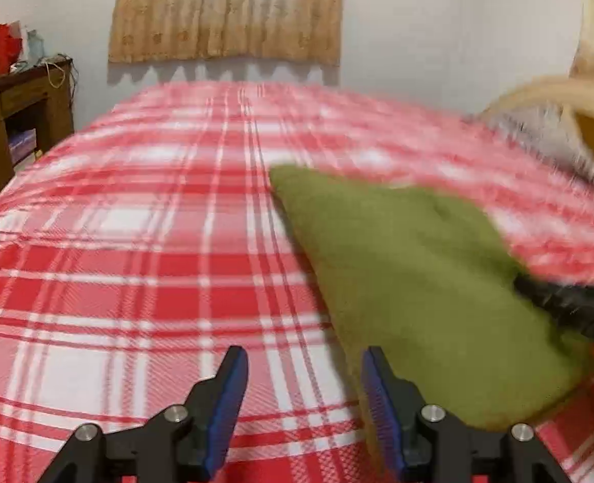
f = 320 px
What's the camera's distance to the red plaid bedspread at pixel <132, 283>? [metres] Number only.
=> 0.208
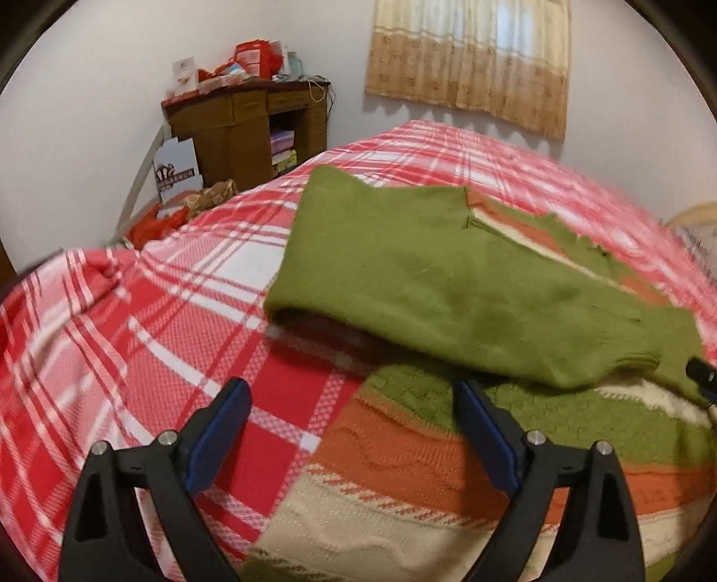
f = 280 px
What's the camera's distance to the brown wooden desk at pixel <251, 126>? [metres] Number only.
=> 1.179
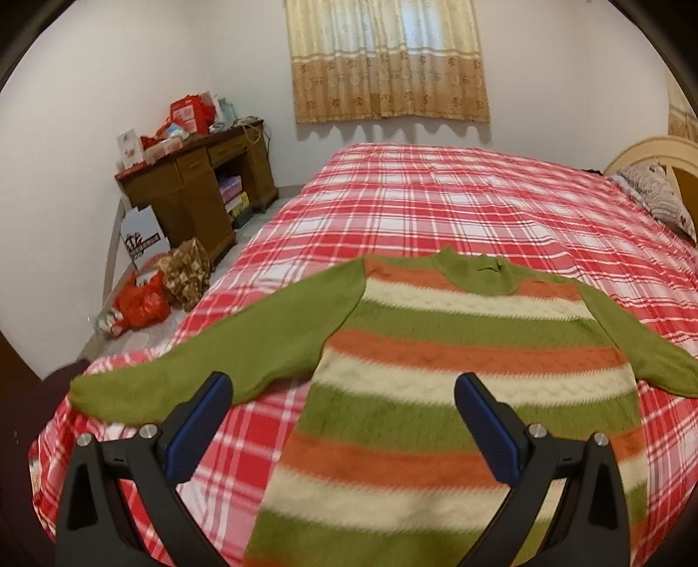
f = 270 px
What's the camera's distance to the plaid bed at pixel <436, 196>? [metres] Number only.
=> 0.584
